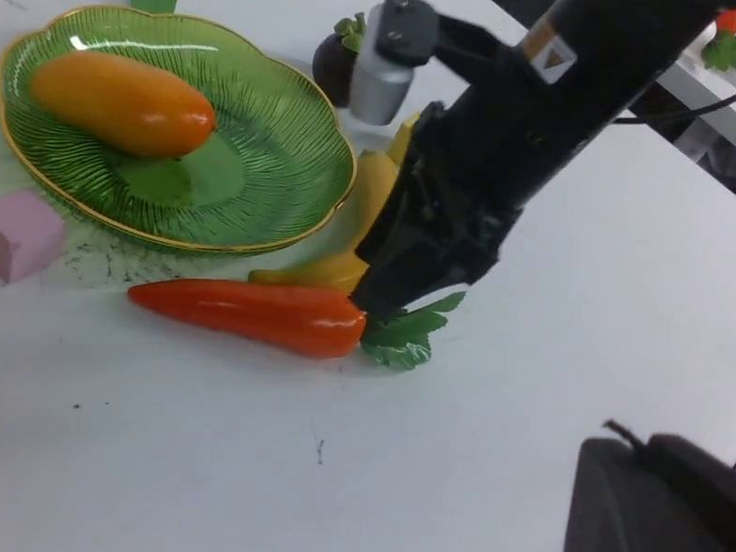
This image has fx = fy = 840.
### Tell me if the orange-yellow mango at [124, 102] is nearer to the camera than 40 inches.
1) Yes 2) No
1

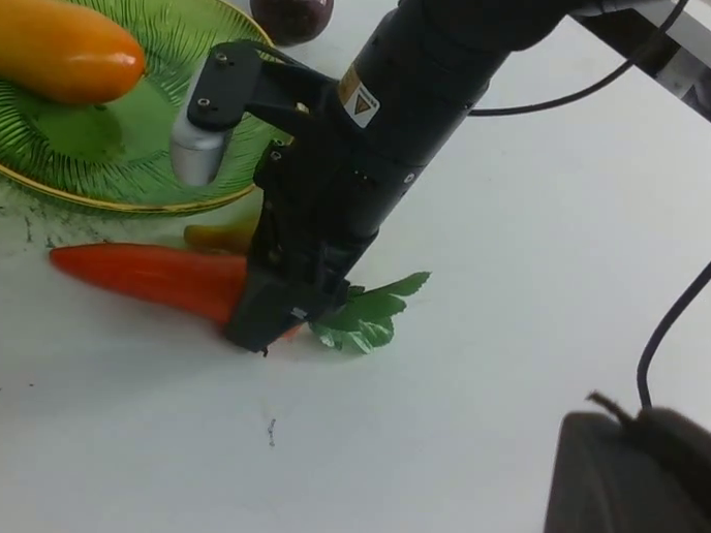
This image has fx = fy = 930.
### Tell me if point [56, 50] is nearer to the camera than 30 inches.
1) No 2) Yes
2

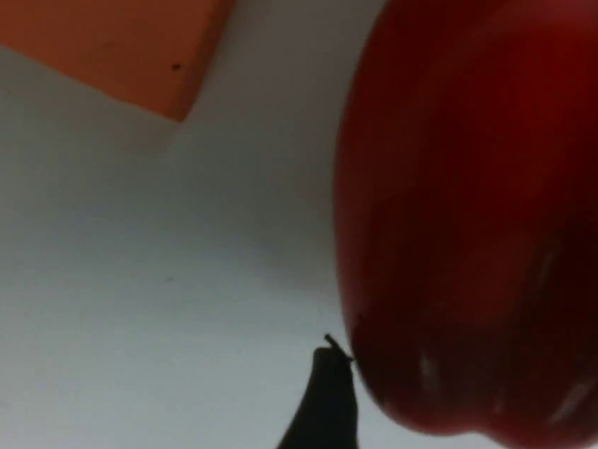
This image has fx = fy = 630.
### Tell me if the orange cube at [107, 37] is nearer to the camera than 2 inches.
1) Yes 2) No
2

